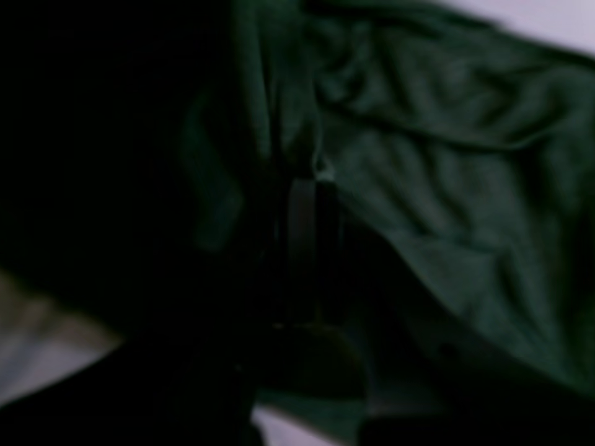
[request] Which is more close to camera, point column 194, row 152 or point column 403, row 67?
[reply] Point column 194, row 152.
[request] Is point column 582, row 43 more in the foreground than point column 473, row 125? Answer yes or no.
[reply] No.
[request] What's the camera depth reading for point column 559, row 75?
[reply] 280 mm.
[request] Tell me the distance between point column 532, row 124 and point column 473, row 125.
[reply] 55 mm.
